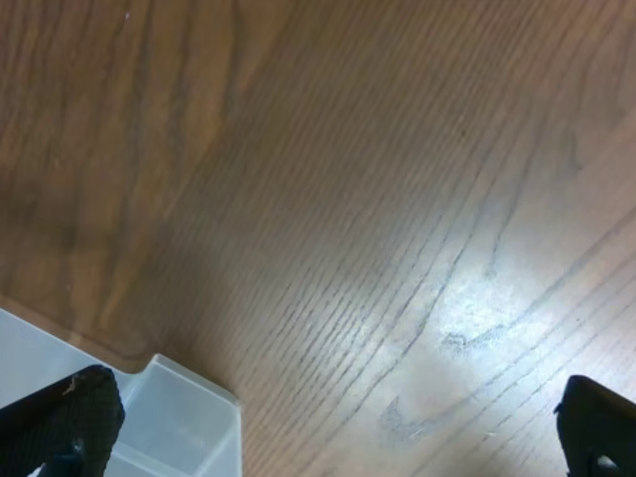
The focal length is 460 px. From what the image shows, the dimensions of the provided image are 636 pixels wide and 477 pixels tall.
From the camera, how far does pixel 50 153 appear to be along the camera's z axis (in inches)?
9.40

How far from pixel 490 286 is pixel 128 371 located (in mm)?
228

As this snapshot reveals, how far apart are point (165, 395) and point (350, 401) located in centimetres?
11.8

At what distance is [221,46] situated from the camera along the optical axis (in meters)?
0.226

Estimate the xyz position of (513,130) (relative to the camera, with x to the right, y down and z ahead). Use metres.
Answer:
(0.107, -0.059, 0.247)

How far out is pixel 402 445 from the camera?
31.5cm

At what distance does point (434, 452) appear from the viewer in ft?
1.043

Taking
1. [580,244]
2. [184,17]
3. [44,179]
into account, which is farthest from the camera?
[580,244]

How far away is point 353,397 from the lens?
0.980 ft

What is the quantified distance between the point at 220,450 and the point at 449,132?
0.813ft

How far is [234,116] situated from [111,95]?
2.40 inches

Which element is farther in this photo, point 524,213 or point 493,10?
point 524,213

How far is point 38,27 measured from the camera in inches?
8.65

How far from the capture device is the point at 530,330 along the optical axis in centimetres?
28.9

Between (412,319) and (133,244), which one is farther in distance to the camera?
(412,319)

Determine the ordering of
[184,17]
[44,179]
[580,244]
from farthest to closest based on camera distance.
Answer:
[580,244] > [44,179] > [184,17]

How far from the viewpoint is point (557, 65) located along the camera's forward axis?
0.237 m

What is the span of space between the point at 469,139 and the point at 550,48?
0.198 ft

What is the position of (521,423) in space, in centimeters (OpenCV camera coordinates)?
(14.3, 13.0, 31.4)

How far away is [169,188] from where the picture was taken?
248 mm

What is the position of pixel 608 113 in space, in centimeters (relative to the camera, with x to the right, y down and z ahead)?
(16.0, -6.8, 24.6)

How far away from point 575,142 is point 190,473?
1.042 feet

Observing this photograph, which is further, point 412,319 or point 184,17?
point 412,319
